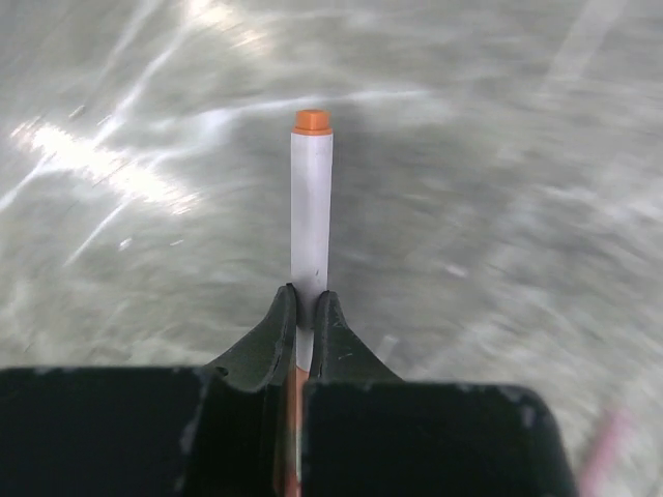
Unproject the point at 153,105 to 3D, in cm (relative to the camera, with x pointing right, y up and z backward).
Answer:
(-6.4, 5.3, -14.6)

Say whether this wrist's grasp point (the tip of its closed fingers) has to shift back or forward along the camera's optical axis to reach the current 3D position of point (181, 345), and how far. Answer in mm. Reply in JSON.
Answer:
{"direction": "forward", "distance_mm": 31}

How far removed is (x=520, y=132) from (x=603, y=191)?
0.053 meters

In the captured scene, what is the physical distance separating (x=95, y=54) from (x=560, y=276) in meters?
0.217

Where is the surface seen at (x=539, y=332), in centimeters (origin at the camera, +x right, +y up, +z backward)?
(10.7, -4.2, -20.6)

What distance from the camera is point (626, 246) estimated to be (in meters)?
0.196

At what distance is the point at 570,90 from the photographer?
0.166m

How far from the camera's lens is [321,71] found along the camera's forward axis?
150 mm

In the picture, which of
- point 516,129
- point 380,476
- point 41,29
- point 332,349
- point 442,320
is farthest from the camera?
point 442,320

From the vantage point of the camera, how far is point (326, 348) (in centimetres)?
9.0

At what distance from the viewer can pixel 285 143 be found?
0.157 metres

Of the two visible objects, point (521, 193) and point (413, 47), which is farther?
point (521, 193)

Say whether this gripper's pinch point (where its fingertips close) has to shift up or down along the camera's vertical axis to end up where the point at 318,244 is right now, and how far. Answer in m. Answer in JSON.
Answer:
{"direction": "up", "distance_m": 0.020}

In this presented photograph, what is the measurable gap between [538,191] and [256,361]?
6.03 inches

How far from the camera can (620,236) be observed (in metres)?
0.194

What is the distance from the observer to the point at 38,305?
165mm

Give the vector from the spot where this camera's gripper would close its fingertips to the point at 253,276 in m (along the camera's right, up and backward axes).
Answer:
(-0.027, 0.007, -0.025)

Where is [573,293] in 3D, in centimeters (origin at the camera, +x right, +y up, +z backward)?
(12.2, -2.1, -20.1)

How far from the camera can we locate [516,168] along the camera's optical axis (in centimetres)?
17.4

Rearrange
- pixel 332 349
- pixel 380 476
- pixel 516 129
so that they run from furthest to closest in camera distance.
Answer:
1. pixel 516 129
2. pixel 332 349
3. pixel 380 476

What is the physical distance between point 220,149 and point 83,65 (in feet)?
0.173

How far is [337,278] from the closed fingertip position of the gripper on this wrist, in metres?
0.032

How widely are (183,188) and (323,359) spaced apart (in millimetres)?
104

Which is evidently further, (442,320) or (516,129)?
(442,320)

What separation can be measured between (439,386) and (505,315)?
18.5cm

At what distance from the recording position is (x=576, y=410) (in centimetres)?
23.0

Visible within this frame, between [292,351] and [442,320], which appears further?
[442,320]
